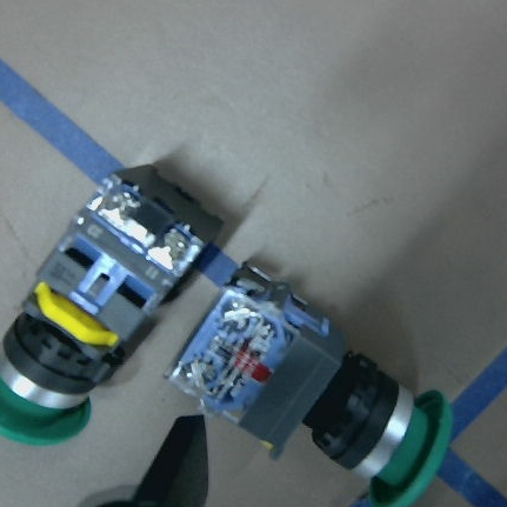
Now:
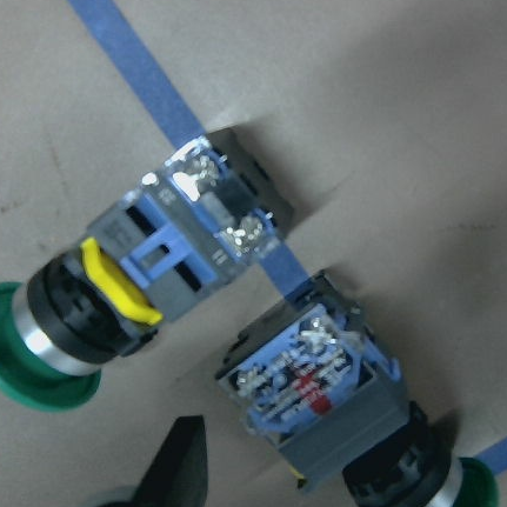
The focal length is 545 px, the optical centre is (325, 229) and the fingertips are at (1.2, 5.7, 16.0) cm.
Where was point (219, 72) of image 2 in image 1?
[130, 119]
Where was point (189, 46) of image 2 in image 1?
[100, 104]
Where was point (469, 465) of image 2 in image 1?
[428, 398]
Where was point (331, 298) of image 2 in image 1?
[250, 281]
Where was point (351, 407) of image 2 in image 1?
[286, 367]
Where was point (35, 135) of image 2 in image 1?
out of view
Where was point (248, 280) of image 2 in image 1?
[200, 293]
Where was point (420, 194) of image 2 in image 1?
[332, 184]
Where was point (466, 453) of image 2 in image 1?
[428, 394]
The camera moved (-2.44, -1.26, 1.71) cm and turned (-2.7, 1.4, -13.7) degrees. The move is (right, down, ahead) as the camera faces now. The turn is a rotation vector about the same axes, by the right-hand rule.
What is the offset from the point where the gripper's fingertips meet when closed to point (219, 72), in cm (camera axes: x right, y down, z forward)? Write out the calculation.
Match in image 1: (130, 119)
Lens distortion: small
Corrected for the turn = (130, 119) rotated by (2.7, -1.4, 13.7) degrees = (148, 45)
Shift in x = 148 − 219 = -71 px
Pixels from centre = 148 − 325 = -177 px
Depth = (focal length × move right − pixels from centre × move ahead) / shift = (545 × (-2.44) − (-177) × 1.71) / (-71) = (-1329.8 − (-302.67)) / (-71) = -1027.13 / (-71) = 14.5 cm
Right of the camera = (x − centre x) × depth / focal length = (219 − 325) × 14.5 / 545 = -2.8 cm
Down from the camera = (y − centre y) × depth / focal length = (72 − 229) × 14.5 / 545 = -4.2 cm
From the fingertips = (right, down, depth) − fingertips = (-2.8, -4.2, 14.5) − (1.2, 5.7, 16.0) = (-4.0, -9.9, -1.5) cm
Between the fingers? no
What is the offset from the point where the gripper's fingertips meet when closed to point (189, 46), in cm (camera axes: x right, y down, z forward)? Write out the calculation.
Match in image 1: (100, 104)
Lens distortion: small
Corrected for the turn = (100, 104) rotated by (2.7, -1.4, 13.7) degrees = (121, 23)
Shift in x = 121 − 189 = -68 px
Pixels from centre = 121 − 325 = -204 px
Depth = (focal length × move right − pixels from centre × move ahead) / shift = (545 × (-2.44) − (-204) × 1.71) / (-68) = (-1329.8 − (-348.84)) / (-68) = -980.96 / (-68) = 14.4 cm
Right of the camera = (x − centre x) × depth / focal length = (189 − 325) × 14.4 / 545 = -3.6 cm
Down from the camera = (y − centre y) × depth / focal length = (46 − 229) × 14.4 / 545 = -4.8 cm
From the fingertips = (right, down, depth) − fingertips = (-3.6, -4.8, 14.4) − (1.2, 5.7, 16.0) = (-4.8, -10.5, -1.6) cm
Between the fingers? no
